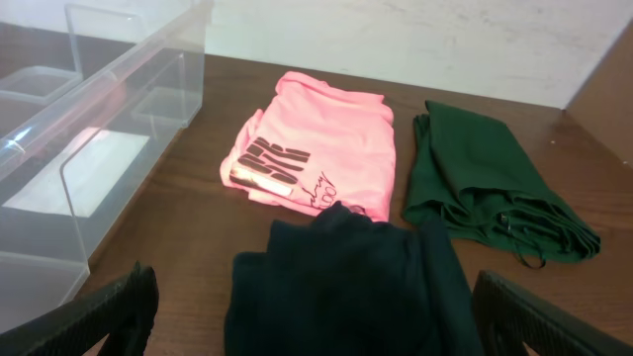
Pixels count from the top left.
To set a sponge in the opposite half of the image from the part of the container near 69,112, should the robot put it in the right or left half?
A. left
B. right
B
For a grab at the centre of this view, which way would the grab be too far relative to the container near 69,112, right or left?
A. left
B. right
B
